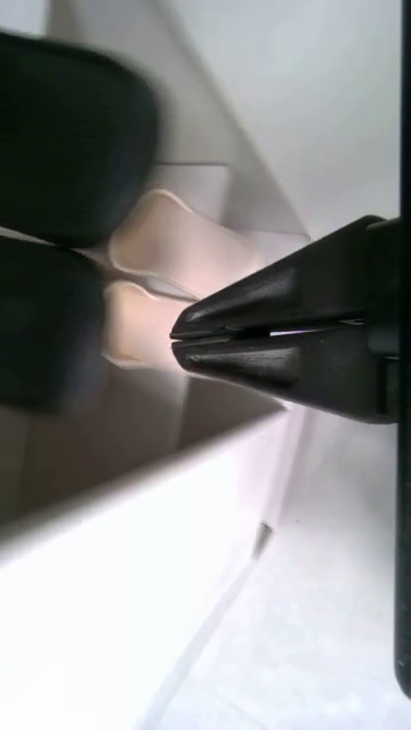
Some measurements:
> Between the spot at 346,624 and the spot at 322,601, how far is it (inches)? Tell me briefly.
2 in
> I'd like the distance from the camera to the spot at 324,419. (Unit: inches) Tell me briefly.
The camera is 26 in from the spot at 324,419.
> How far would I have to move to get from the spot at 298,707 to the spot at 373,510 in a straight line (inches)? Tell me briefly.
It comes to 18 in.
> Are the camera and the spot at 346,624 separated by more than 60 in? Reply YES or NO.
NO
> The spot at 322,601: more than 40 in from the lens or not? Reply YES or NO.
NO
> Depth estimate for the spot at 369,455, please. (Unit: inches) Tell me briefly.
Around 26 in.
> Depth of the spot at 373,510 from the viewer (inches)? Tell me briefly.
It's roughly 26 in from the lens.
